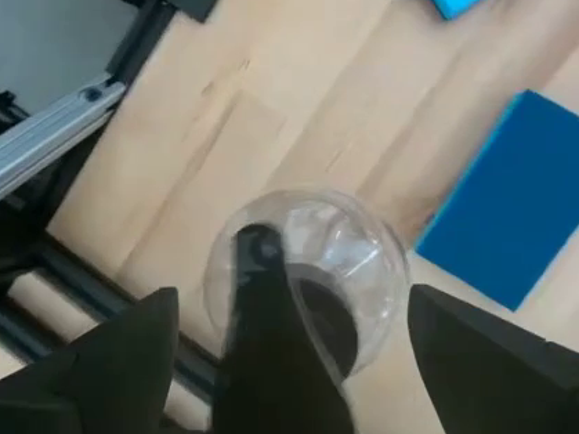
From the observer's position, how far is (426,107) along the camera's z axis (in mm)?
259

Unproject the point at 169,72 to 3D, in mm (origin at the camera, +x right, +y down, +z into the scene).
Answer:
(-73, -87, 266)

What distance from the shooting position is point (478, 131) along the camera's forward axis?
258mm

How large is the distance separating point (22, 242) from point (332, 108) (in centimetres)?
20.0

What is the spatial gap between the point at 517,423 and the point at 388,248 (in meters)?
0.20

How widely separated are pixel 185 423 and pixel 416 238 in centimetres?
17.9

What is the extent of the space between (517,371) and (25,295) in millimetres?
293

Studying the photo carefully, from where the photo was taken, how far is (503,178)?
248mm

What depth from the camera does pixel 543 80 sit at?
0.25 meters

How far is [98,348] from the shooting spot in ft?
0.22

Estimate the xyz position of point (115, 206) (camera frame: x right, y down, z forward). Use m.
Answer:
(-0.111, -0.007, 0.275)

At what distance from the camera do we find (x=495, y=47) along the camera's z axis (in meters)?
0.25

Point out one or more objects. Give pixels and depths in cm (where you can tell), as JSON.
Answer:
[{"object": "small clear bottle", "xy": [359, 270]}, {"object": "black frame rail", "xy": [89, 281], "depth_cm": 26.6}]

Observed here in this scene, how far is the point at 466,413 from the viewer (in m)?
0.08

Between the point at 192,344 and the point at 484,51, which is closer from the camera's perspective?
the point at 484,51

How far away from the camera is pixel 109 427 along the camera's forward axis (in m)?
0.06
